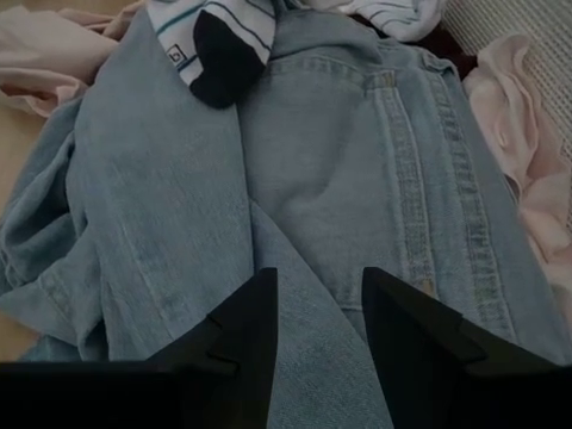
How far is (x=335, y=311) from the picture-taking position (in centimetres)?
16.5

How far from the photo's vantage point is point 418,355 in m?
0.071

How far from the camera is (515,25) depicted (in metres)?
0.227

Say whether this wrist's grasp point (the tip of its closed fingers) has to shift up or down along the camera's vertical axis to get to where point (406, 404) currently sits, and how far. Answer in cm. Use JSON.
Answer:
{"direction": "down", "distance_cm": 1.9}

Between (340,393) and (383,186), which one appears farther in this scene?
(383,186)

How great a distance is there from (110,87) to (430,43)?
0.725ft

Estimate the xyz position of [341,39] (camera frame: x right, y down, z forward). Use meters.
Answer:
(0.031, -0.099, 0.219)

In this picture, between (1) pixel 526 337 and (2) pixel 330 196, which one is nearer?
(1) pixel 526 337

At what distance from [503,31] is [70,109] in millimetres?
288

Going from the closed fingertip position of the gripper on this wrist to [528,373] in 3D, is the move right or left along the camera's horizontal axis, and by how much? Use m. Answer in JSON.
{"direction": "right", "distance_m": 0.019}

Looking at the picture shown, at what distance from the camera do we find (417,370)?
71mm

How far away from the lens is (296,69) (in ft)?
0.703

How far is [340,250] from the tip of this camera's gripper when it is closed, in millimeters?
72

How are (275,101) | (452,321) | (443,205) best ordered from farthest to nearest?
(275,101) > (443,205) > (452,321)

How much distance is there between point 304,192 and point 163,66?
0.108 m

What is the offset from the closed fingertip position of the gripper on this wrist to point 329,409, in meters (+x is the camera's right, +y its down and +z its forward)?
(0.007, 0.057, 0.040)

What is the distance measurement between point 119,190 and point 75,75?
138 mm

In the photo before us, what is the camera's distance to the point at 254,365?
0.069 m

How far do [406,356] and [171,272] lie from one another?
0.438ft

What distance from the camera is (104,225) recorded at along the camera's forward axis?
0.201 m

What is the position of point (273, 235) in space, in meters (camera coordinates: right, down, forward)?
(-0.006, 0.010, 0.185)

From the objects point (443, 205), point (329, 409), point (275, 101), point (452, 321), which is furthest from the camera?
point (275, 101)

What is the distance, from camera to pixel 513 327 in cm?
15.5

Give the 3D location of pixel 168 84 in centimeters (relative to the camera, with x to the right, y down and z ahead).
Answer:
(-6.4, -7.1, 21.0)

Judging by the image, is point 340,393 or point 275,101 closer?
point 340,393

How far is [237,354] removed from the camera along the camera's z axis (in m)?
0.061

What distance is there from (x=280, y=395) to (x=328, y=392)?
1.9cm
